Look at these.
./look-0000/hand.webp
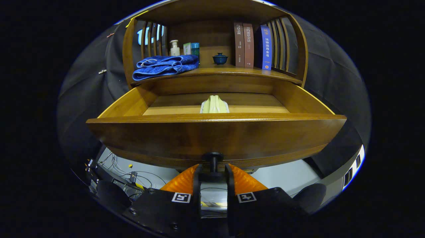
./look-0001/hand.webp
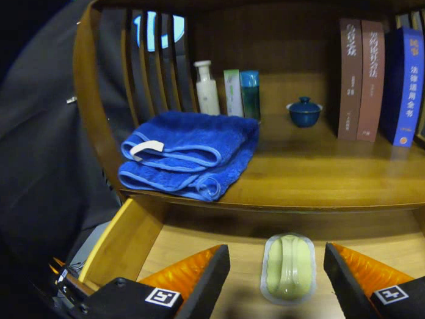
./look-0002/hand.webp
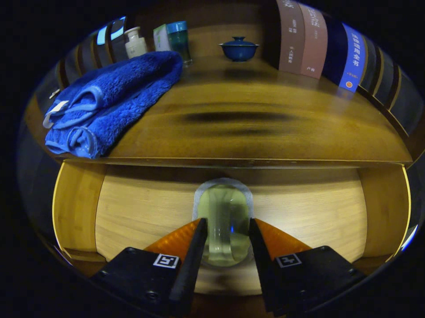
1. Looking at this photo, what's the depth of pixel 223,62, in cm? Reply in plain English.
Depth: 19.8 cm.
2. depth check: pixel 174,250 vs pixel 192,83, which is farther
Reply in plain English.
Pixel 192,83 sits farther back.
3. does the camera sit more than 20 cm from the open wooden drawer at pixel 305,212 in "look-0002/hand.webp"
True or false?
false
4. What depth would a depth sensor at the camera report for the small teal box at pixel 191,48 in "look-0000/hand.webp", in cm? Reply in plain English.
It's about 36.1 cm away.
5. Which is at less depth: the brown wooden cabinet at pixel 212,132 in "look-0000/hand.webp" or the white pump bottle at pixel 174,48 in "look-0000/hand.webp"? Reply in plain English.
That's the brown wooden cabinet.
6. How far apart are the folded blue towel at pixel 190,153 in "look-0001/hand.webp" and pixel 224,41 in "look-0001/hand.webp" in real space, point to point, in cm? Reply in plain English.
I get 38.8 cm.
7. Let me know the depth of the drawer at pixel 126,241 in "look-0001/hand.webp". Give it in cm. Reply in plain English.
It's roughly 26.8 cm from the lens.
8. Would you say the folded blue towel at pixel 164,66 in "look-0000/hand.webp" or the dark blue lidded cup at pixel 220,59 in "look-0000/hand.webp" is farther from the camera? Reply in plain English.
It's the dark blue lidded cup.
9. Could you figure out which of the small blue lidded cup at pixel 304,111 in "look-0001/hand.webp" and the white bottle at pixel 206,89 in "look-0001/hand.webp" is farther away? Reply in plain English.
That would be the white bottle.
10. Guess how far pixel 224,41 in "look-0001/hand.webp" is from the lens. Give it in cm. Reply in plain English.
Looks like 43.8 cm.
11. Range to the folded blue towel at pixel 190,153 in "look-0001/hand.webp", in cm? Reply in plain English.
It's roughly 25.3 cm from the lens.
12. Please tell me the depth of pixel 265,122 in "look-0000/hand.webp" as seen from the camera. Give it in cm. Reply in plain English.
It's about 10.3 cm away.
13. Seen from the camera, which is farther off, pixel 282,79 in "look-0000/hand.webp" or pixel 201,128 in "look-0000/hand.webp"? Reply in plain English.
That's pixel 282,79 in "look-0000/hand.webp".
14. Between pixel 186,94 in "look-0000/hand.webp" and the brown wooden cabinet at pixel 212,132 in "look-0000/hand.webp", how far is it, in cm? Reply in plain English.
About 33.6 cm.
